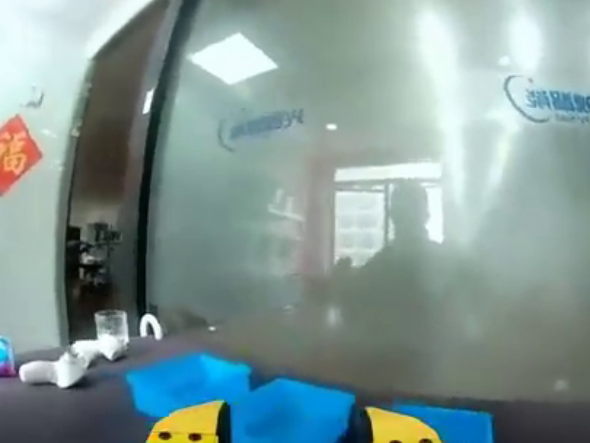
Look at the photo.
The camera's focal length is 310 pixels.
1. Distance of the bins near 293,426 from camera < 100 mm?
No.
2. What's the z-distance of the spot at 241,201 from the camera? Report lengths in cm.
About 69.2 cm from the camera.
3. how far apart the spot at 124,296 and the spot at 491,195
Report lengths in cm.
97.9 cm
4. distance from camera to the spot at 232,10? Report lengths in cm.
Roughly 80.7 cm from the viewpoint.
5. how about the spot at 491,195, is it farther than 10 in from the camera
Yes.
